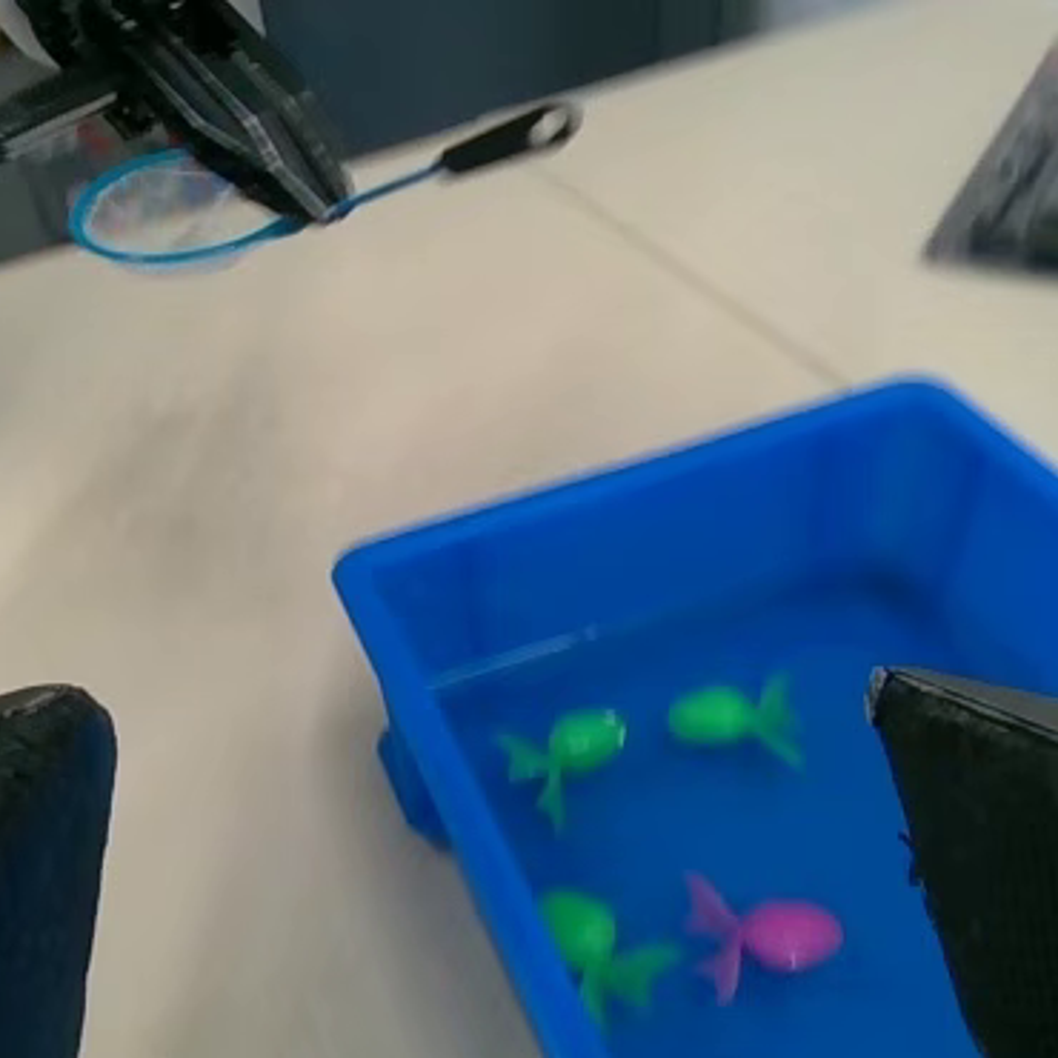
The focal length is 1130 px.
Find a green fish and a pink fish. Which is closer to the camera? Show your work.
Green fish: at (590, 736), depth: about 31.9 cm
Pink fish: at (787, 936), depth: about 26.1 cm
Compare the depths: 26.1 < 31.9
Closer: pink fish
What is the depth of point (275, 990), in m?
0.29
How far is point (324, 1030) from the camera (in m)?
0.28
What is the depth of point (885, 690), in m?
0.10
